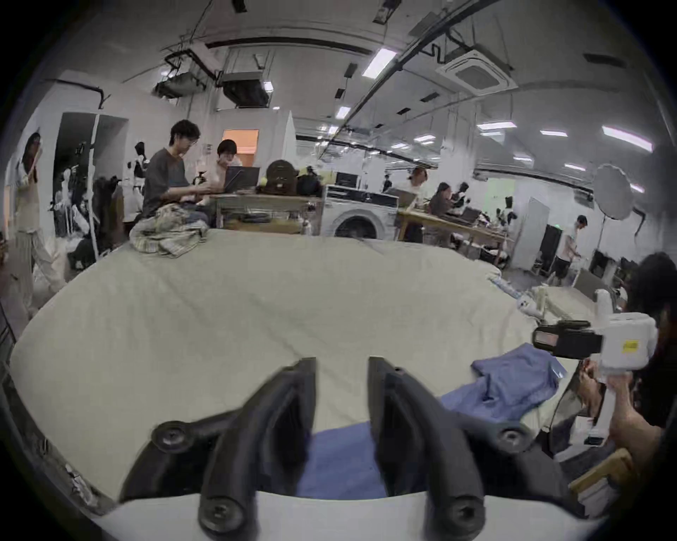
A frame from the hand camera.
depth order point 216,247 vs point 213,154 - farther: point 213,154
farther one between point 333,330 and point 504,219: point 504,219
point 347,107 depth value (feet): 16.8
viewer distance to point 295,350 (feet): 1.1
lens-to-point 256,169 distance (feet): 4.8
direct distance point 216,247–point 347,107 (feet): 22.5
